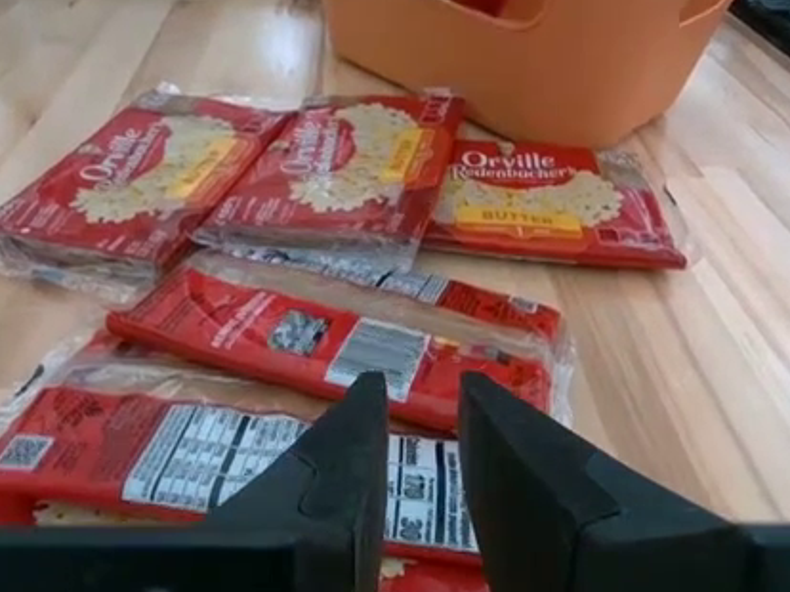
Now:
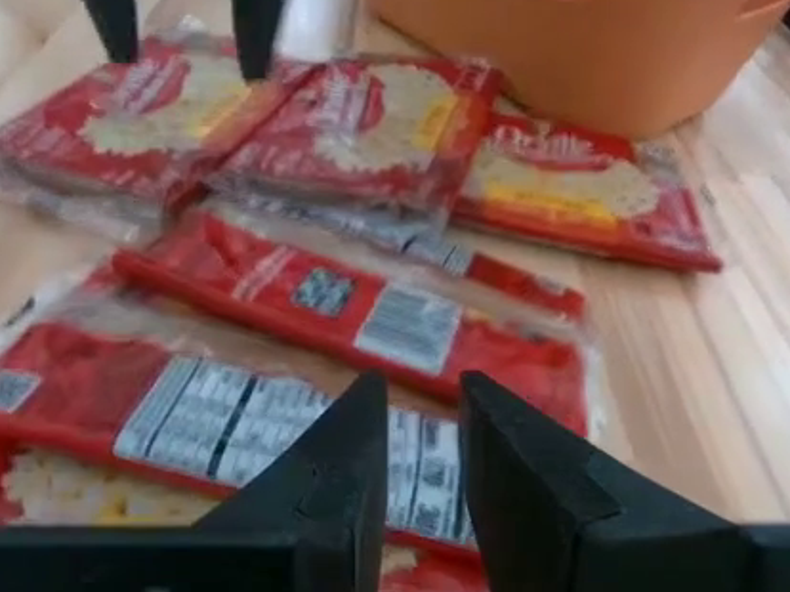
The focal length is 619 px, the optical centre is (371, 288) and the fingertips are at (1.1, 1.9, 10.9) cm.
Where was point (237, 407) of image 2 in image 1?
[232, 446]
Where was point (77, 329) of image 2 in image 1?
[82, 389]
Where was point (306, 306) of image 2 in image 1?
[281, 347]
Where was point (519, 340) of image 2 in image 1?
[487, 362]
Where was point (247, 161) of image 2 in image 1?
[229, 214]
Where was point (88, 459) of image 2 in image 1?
[100, 507]
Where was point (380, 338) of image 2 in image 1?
[351, 373]
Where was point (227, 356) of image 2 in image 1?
[219, 401]
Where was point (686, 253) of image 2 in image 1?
[651, 252]
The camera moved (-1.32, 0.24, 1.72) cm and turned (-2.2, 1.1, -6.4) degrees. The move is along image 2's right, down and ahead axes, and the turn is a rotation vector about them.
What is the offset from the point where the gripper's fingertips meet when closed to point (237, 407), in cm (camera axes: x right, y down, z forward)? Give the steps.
Same point in image 1: (232, 446)
Lens distortion: small
With the camera's turn undone = (232, 446) rotated by (2.2, -1.1, 6.4) degrees = (205, 405)
Disparity in x = 205 − 237 = -32 px
Pixels from centre = 205 − 371 = -166 px
Depth = (focal length × move right − pixels from centre × move ahead) ÷ disparity = (619 × (-1.32) − (-166) × 1.72) ÷ (-32) = (-817.08 − (-285.52)) ÷ (-32) = -531.56 ÷ (-32) = 16.6 cm
Right of the camera = (x − centre x) × depth ÷ focal length = (237 − 371) × 16.6 ÷ 619 = -3.6 cm
Down from the camera = (y − centre y) × depth ÷ focal length = (407 − 288) × 16.6 ÷ 619 = 3.2 cm
From the fingertips = (right, down, depth) − fingertips = (-3.6, 3.2, 16.6) − (1.1, 1.9, 10.9) = (-4.7, 1.3, 5.7) cm
If I closed now, would that point be between the fingertips? no
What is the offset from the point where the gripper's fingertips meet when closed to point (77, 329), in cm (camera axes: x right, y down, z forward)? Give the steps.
Same point in image 1: (82, 389)
Lens distortion: small
With the camera's turn undone = (82, 389) rotated by (2.2, -1.1, 6.4) degrees = (61, 332)
Disparity in x = 61 − 77 = -16 px
Pixels from centre = 61 − 371 = -310 px
Depth = (focal length × move right − pixels from centre × move ahead) ÷ disparity = (619 × (-1.32) − (-310) × 1.72) ÷ (-16) = (-817.08 − (-533.2)) ÷ (-16) = -283.88 ÷ (-16) = 17.7 cm
Right of the camera = (x − centre x) × depth ÷ focal length = (77 − 371) × 17.7 ÷ 619 = -8.4 cm
Down from the camera = (y − centre y) × depth ÷ focal length = (329 − 288) × 17.7 ÷ 619 = 1.2 cm
From the fingertips = (right, down, depth) − fingertips = (-8.4, 1.2, 17.7) − (1.1, 1.9, 10.9) = (-9.5, -0.7, 6.8) cm
If I closed now, would that point be between the fingertips? no
